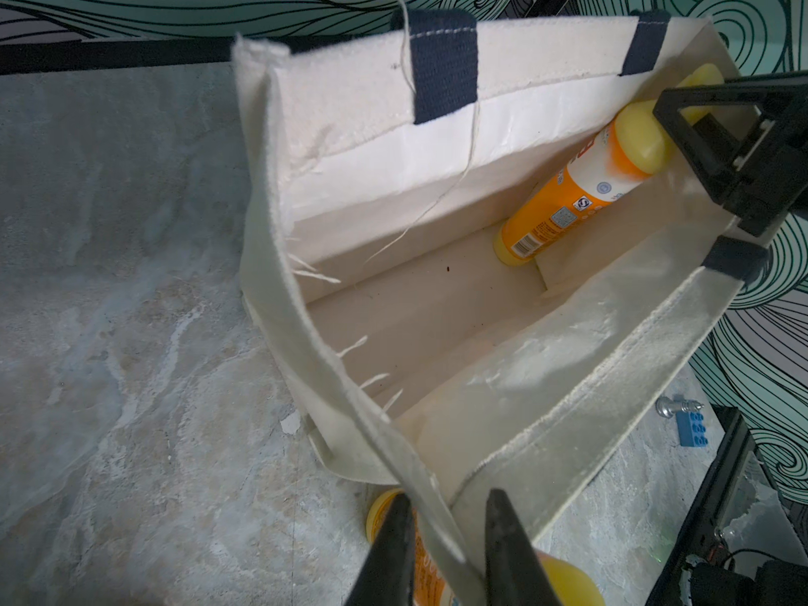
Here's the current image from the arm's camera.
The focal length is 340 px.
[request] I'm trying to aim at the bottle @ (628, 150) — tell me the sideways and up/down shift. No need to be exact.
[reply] 13 cm right, 7 cm up
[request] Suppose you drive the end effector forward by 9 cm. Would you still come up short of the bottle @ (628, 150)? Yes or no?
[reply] yes
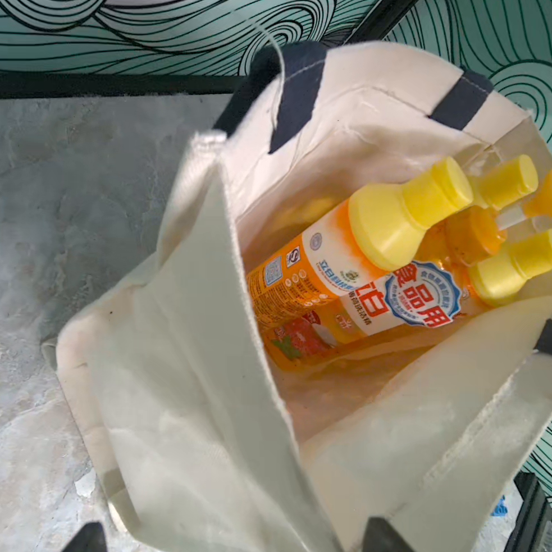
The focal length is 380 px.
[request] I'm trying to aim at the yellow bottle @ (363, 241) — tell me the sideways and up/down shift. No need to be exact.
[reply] 8 cm right, 2 cm up
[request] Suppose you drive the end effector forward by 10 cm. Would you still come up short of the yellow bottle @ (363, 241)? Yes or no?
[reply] yes
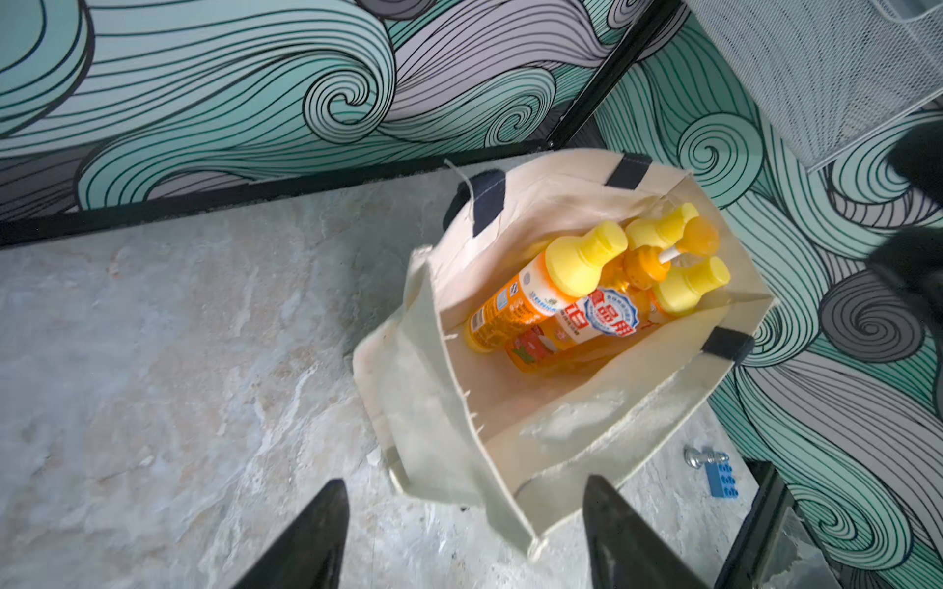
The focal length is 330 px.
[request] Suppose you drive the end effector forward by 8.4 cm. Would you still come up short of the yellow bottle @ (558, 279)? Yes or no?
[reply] yes
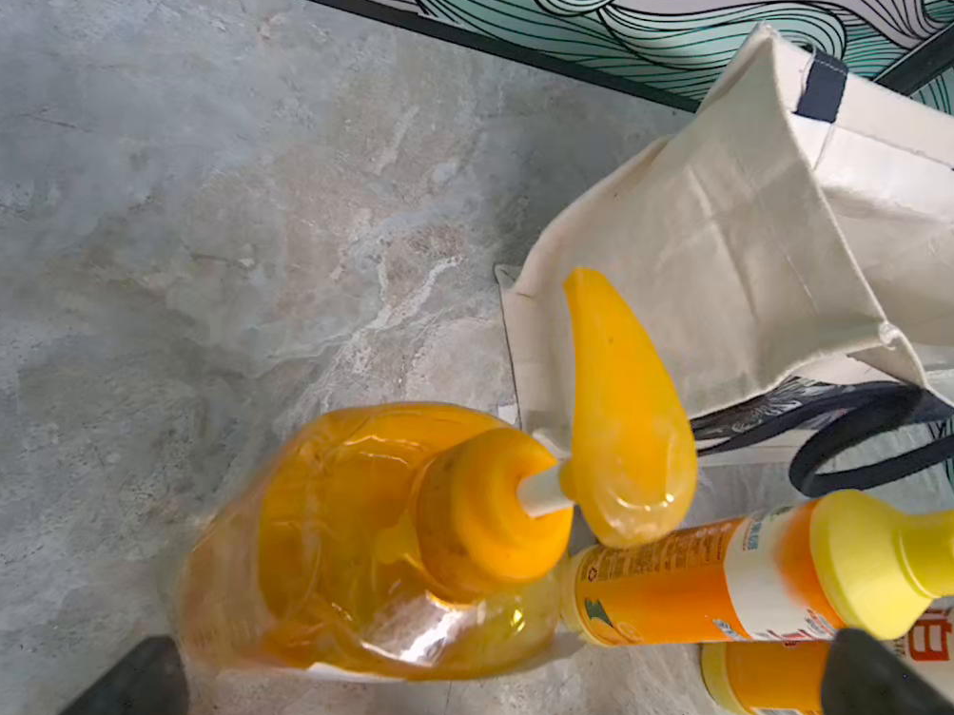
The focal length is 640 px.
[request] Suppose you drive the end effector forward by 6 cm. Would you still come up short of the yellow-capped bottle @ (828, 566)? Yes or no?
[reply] yes
